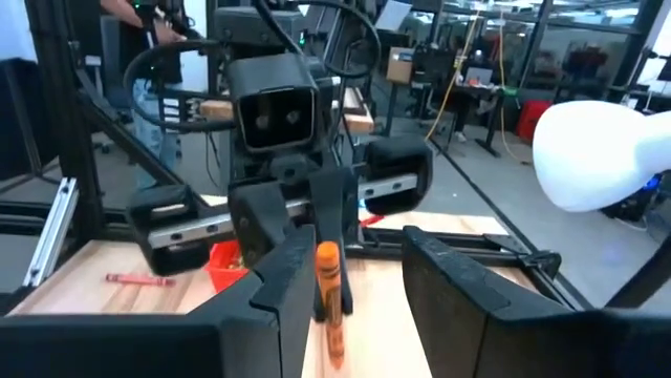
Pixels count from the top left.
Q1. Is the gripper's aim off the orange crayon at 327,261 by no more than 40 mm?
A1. yes

